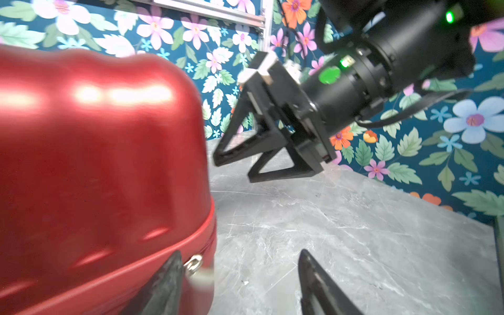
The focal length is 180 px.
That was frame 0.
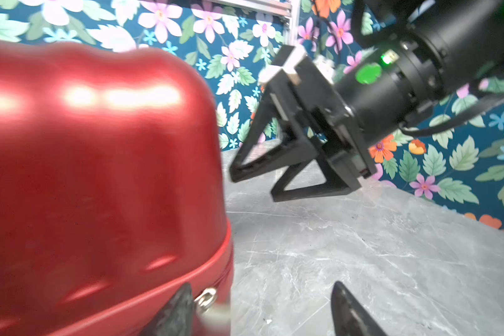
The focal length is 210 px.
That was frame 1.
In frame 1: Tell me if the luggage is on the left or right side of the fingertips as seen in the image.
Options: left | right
left
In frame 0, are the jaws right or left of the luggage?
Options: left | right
right
